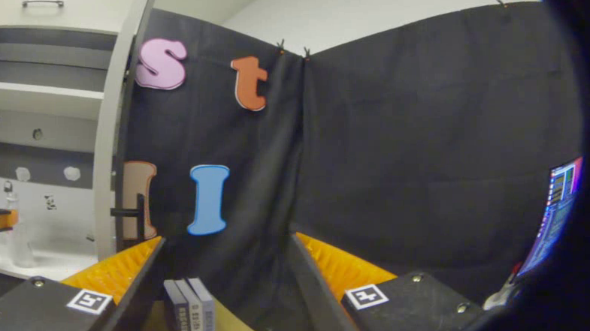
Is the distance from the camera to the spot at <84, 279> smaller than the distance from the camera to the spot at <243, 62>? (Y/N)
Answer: Y
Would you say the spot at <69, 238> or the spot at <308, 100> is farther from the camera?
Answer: The spot at <308, 100>
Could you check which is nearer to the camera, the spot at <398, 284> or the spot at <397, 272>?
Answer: The spot at <398, 284>
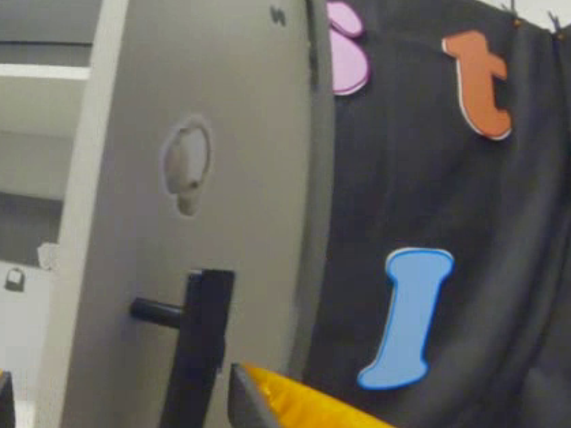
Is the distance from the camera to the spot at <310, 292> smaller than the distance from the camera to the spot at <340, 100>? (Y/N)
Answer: Y
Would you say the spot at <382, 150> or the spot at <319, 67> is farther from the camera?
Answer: The spot at <382, 150>
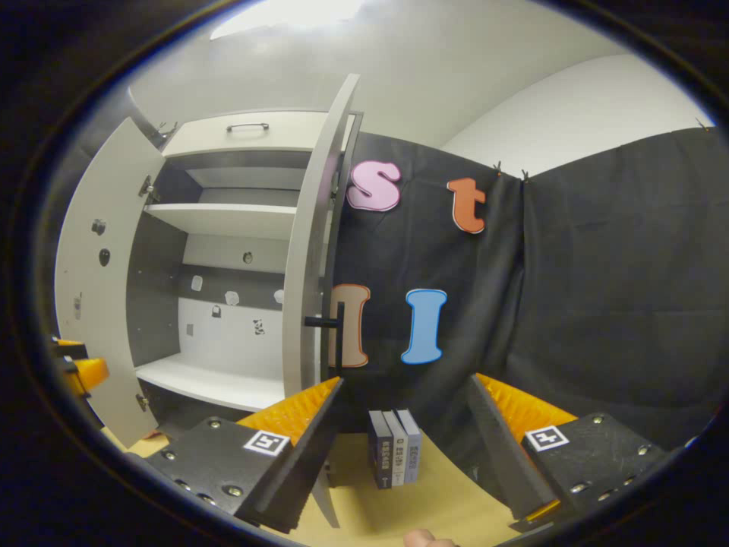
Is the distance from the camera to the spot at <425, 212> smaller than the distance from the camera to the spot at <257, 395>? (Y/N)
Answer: N
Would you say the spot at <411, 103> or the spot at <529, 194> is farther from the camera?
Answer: The spot at <411, 103>
